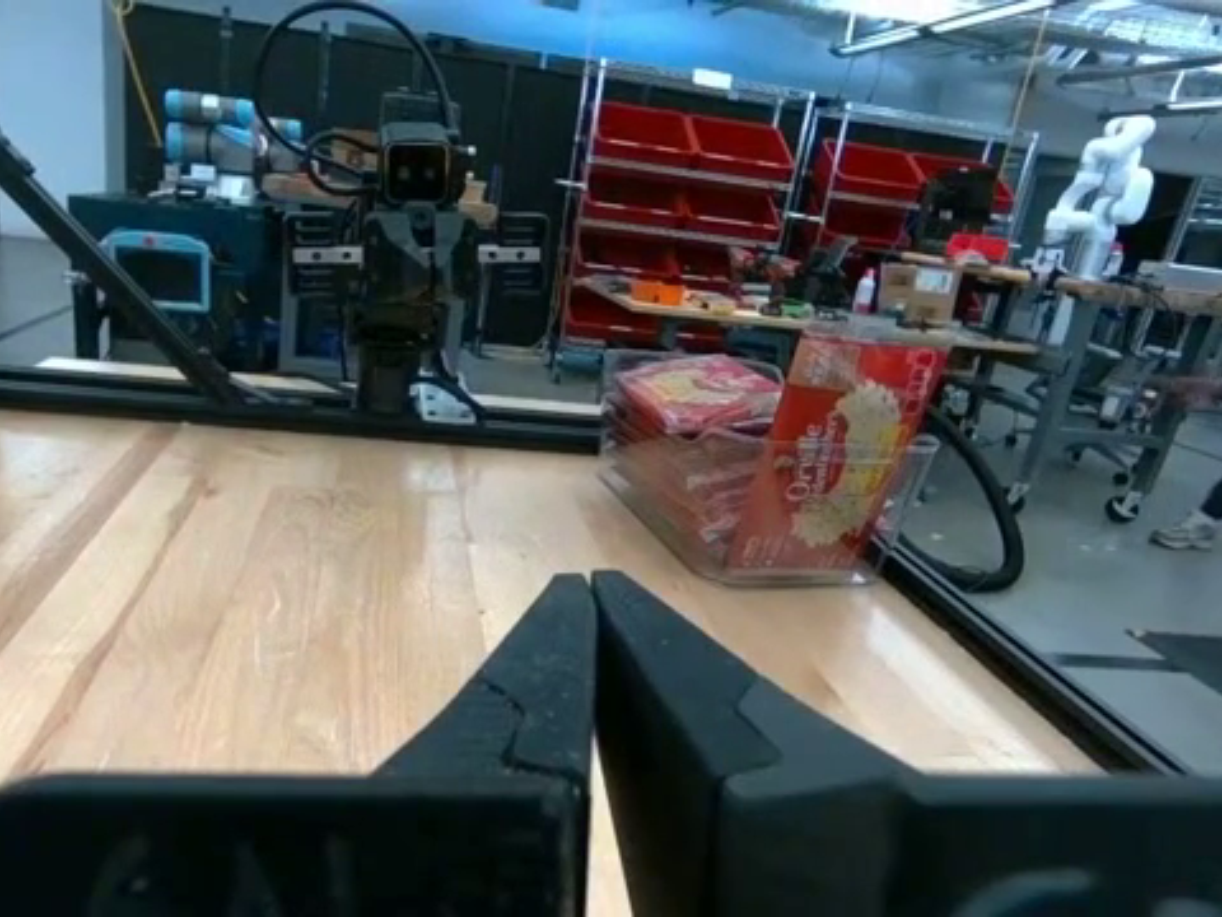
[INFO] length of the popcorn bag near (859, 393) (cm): 15
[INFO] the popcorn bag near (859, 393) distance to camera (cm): 50
